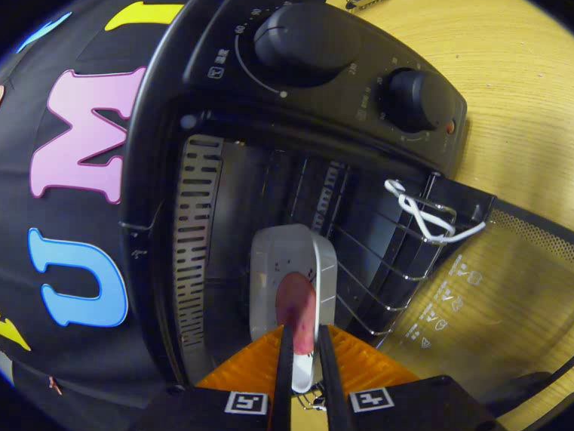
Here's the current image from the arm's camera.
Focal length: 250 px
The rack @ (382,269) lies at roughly 17 cm from the camera.
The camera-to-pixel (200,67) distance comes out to 7 cm.
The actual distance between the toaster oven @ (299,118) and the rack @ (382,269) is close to 13 cm.
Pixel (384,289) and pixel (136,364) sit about 86 cm from each other.
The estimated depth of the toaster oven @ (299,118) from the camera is 9 cm.
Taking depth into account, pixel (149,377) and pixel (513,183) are 103 cm apart.
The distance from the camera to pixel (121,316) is 53 cm.
